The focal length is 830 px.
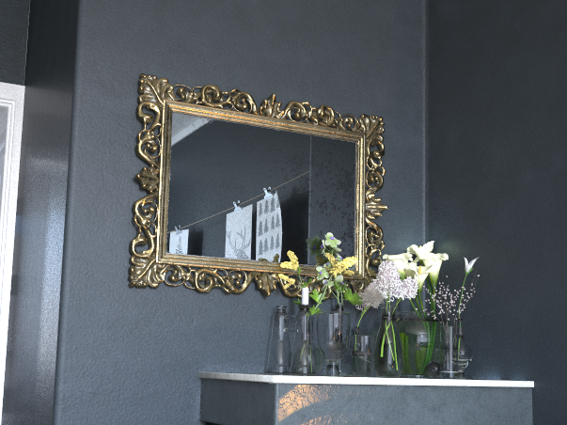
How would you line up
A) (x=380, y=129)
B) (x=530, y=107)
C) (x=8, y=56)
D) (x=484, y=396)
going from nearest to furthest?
(x=484, y=396) → (x=530, y=107) → (x=380, y=129) → (x=8, y=56)

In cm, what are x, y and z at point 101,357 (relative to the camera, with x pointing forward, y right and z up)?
(281, -62, -50)

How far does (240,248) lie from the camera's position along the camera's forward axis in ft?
10.1

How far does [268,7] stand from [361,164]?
2.37ft

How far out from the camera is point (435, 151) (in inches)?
138

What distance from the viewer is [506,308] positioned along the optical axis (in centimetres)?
303

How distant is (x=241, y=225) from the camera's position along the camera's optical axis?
10.2 ft

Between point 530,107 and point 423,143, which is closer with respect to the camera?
point 530,107

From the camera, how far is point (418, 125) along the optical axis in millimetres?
3581

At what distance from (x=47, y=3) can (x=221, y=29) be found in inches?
34.7

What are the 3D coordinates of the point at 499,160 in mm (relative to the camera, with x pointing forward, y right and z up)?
(3150, 809, 194)

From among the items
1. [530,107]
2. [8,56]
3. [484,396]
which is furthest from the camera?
[8,56]

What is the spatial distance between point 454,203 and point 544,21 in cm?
77

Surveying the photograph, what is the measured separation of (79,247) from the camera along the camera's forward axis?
2839 mm

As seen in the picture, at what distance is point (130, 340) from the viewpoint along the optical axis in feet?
9.41

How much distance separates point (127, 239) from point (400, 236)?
3.80 feet

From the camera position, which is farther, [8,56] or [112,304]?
[8,56]

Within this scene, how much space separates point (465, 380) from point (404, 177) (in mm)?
1046

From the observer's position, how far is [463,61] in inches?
134

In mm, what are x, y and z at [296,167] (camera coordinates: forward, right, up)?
(3253, 51, 173)

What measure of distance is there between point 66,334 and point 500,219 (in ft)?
5.30

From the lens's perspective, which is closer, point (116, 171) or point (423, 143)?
point (116, 171)

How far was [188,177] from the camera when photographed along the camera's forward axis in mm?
3039
